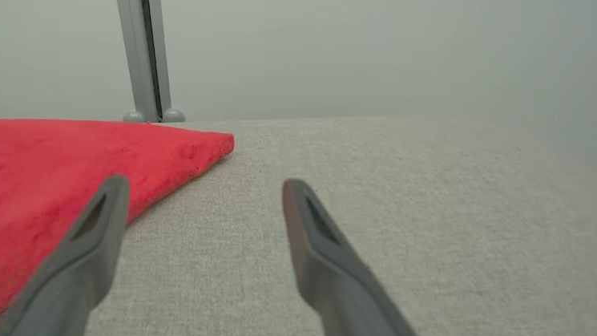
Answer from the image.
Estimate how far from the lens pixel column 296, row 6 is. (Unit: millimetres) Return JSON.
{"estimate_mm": 608}

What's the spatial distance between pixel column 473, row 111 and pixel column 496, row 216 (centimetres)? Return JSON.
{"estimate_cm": 50.6}

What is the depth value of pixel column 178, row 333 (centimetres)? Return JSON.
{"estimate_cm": 17.9}

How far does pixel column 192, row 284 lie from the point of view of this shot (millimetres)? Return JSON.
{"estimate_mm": 203}

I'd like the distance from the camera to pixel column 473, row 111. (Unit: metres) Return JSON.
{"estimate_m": 0.746}

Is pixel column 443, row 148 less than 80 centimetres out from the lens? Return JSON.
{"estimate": true}

